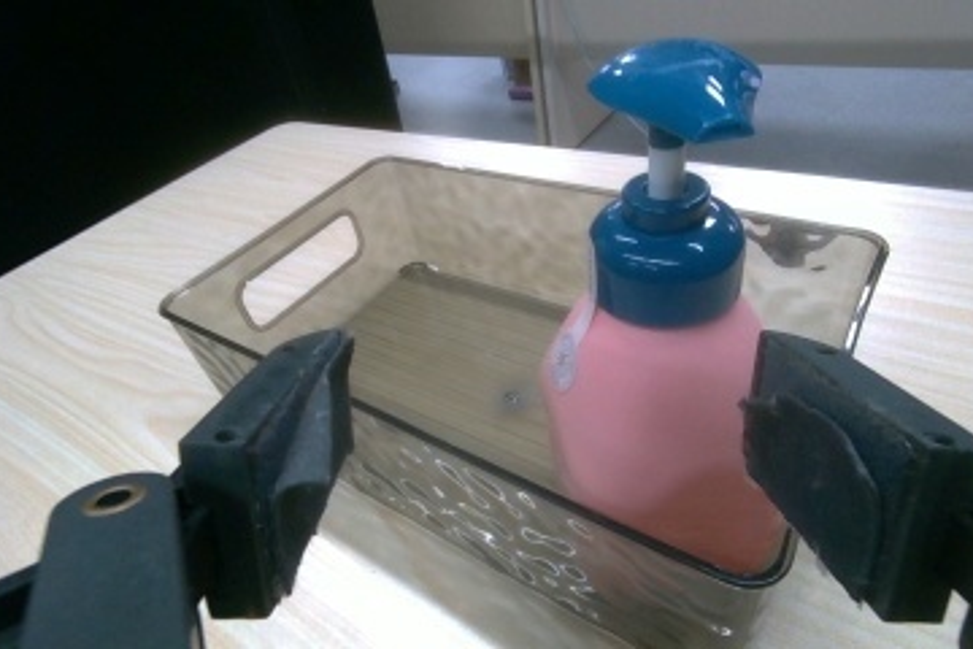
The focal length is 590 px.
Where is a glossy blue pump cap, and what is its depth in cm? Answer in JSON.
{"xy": [668, 236], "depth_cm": 13.2}
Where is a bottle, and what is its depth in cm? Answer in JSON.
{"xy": [647, 366], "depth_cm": 14.3}
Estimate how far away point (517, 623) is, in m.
0.207
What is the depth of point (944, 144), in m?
1.592
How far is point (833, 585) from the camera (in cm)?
19.9
